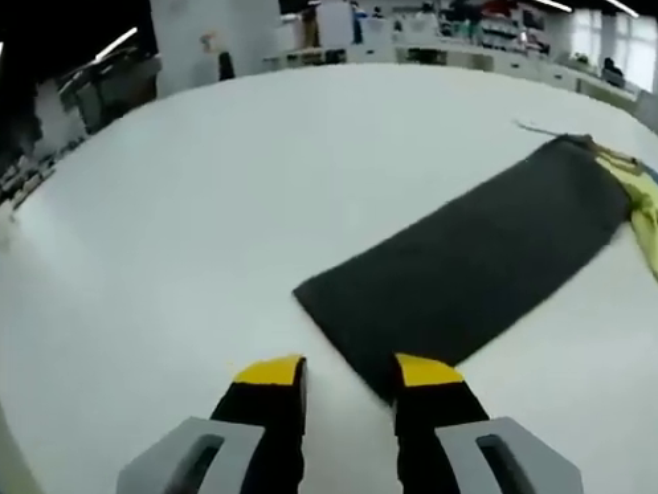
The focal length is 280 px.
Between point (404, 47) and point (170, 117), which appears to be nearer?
point (170, 117)

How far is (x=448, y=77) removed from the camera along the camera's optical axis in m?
0.60

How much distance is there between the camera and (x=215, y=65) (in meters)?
1.04

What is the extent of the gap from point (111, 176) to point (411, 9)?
686.5cm

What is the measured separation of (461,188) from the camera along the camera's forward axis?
222 millimetres

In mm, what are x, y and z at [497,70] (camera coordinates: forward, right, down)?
(1558, 1276, -1355)

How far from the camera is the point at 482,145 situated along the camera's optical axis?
283 millimetres

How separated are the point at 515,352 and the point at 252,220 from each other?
20.8 centimetres

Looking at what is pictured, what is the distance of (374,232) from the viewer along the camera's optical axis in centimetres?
19.5

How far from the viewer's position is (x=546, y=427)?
0.270 ft

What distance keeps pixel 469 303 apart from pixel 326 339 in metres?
0.08

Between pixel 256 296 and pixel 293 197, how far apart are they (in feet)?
0.34

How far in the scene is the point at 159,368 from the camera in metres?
0.13

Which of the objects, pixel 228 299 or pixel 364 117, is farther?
pixel 364 117

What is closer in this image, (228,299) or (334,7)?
(228,299)

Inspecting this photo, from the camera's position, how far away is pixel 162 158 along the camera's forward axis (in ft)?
1.27

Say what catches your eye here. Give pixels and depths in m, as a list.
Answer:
- white table [203,192]: 0.272 m
- dark grey garment [468,258]: 0.166 m

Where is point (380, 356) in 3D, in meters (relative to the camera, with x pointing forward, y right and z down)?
(0.130, 0.025, 0.055)
